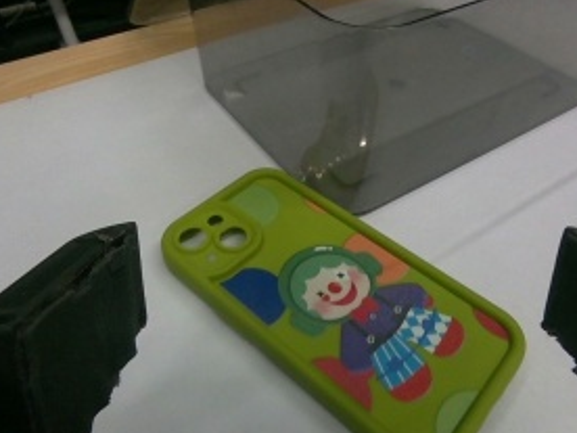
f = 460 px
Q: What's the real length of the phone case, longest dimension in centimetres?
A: 14.7 cm.
